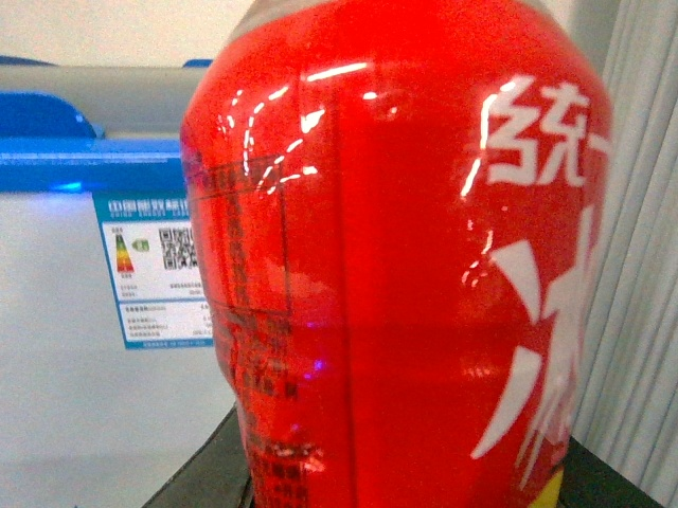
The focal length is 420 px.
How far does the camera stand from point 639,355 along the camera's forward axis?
0.576 meters

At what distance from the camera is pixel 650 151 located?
517mm

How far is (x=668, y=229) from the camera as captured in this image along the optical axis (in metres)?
0.505

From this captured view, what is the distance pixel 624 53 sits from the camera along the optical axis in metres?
0.555

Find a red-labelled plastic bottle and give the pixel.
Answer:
[404,275]

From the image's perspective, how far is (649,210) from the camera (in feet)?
1.731

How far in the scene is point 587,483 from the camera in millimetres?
65

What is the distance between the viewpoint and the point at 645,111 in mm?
520

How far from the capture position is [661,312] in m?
0.531
